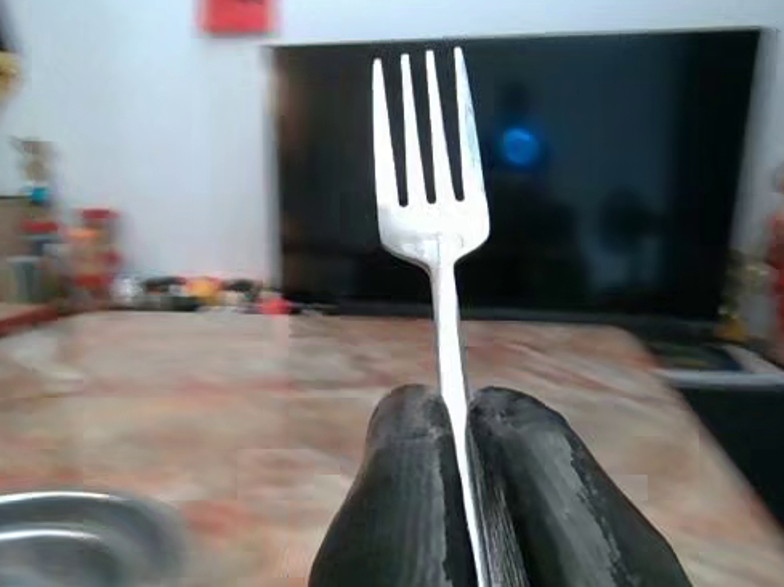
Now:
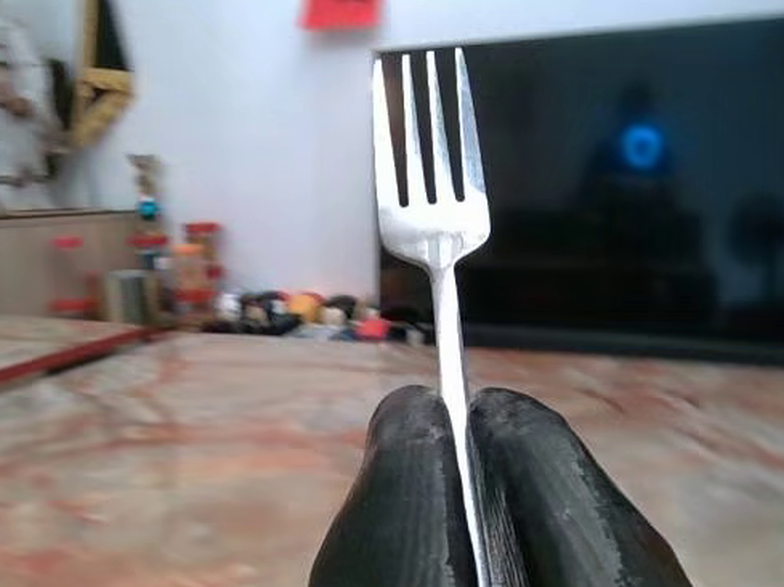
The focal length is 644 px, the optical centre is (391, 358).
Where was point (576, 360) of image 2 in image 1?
hidden
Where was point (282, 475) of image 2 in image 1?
[201, 416]
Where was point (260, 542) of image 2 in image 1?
[187, 460]
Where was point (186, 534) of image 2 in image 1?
[122, 458]
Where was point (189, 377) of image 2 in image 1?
[102, 348]
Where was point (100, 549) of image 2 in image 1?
[46, 471]
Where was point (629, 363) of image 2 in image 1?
[500, 330]
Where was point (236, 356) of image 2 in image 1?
[145, 331]
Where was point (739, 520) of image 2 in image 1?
hidden
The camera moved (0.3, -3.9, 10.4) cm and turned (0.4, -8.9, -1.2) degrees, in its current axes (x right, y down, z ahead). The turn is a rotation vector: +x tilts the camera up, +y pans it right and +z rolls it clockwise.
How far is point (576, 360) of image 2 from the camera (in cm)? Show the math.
Same point in image 1: hidden, so can't triangulate
Depth by eye ≈ 88.6 cm
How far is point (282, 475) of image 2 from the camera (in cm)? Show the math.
Same point in image 1: (201, 416)
Lens distortion: small
Corrected for the turn = (201, 416) rotated by (-0.4, 8.9, 1.2) degrees = (305, 416)
Shift in y = 416 - 475 = -59 px
Pixels from centre = 416 - 358 = 58 px
Depth = (focal length × move down - pixels from centre × move ahead) / shift = (644 × (-3.9) - 58 × 10.4) / (-59) = (-2511.6 - 603.2) / (-59) = -3114.8 / (-59) = 52.8 cm
